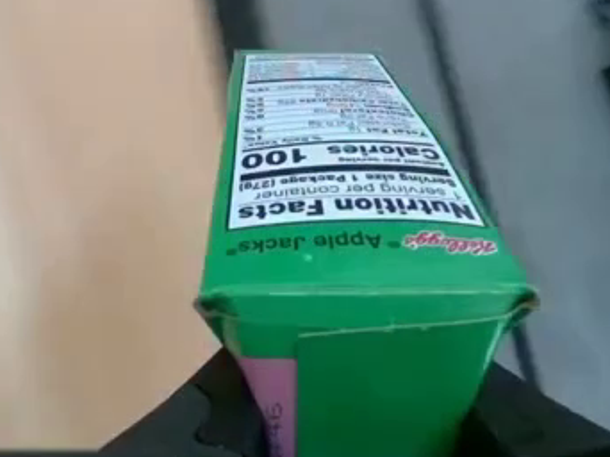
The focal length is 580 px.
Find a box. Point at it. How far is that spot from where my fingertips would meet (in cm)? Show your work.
Where the fingertips would meet: pixel (332, 335), depth ≈ 10.9 cm
Box: pixel (366, 293), depth ≈ 6.5 cm
Forward = object depth - fingertip depth = 6.5 - 10.9 = -4.4 cm
Right of the fingertips ≈ 0.0 cm
Down from the fingertips ≈ -1.2 cm
Straight-line distance = √(forward² + right² + down²) = √((-4.4)² + 0.0² + (-1.2)²) = 4.6 cm
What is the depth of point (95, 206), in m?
0.240
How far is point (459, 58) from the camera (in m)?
1.917
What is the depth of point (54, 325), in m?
0.224
